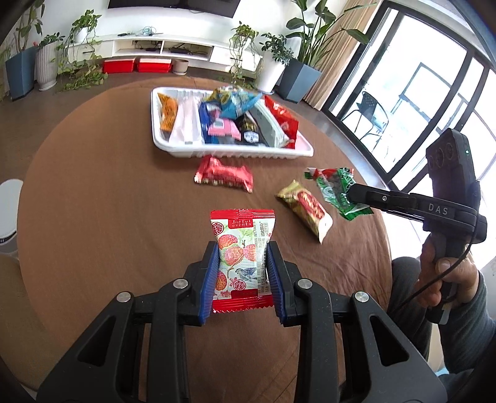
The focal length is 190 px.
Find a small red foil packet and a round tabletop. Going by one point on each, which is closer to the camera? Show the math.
Small red foil packet: pixel (225, 175), depth ~ 23.0 cm
Round tabletop: pixel (108, 201), depth ~ 16.4 cm
Depths: 16.4 < 23.0
Answer: round tabletop
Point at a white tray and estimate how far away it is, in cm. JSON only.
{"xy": [236, 152], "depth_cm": 26.6}
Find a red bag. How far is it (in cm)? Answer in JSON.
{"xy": [284, 119], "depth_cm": 31.1}
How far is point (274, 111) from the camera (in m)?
0.326
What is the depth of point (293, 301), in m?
0.069
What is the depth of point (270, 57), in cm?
161.7
